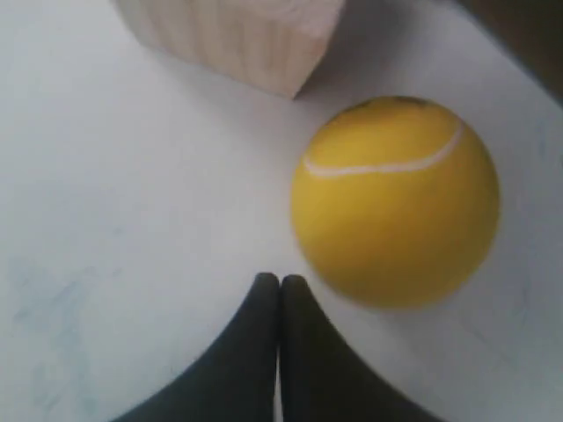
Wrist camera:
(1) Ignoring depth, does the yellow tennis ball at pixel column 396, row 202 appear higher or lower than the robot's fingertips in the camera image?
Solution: Higher
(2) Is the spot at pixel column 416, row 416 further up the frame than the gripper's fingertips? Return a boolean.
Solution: False
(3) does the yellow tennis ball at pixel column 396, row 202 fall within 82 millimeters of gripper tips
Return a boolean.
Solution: True
